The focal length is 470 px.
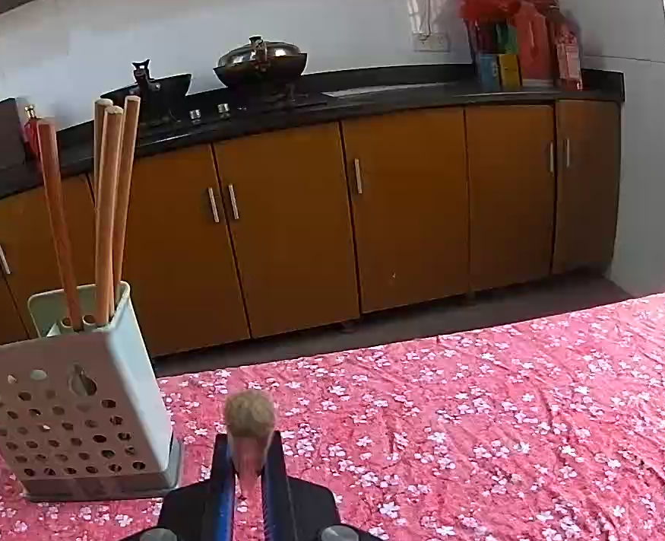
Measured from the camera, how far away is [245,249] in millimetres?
1420

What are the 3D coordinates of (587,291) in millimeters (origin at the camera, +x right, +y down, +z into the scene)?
(1059, 54, 1737)

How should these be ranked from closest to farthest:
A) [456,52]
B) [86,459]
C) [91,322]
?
[91,322]
[86,459]
[456,52]

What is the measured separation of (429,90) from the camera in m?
1.619

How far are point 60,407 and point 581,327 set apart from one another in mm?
475

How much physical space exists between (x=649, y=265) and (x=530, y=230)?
55.9cm

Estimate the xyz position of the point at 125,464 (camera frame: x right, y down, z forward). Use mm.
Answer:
(-136, 128, 270)

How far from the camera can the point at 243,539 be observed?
0.251 meters

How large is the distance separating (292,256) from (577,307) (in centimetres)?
109.9

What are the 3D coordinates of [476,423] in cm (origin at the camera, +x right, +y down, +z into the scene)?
(11.4, 11.2, 33.5)

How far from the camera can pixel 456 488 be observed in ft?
0.920

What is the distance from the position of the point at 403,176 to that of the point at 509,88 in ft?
1.963

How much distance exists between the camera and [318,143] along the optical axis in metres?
1.346

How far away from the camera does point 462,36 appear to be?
1870mm

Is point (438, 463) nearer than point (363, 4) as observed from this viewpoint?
Yes

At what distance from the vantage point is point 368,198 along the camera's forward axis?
1.449 meters

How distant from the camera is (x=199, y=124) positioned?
4.372 ft

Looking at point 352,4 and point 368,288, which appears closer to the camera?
point 368,288

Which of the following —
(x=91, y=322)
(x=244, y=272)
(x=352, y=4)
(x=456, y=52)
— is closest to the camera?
(x=91, y=322)

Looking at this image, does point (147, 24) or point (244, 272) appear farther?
point (147, 24)

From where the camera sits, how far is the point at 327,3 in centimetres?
170.3

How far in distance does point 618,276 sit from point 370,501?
6.351 feet

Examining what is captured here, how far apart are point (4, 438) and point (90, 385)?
0.092m
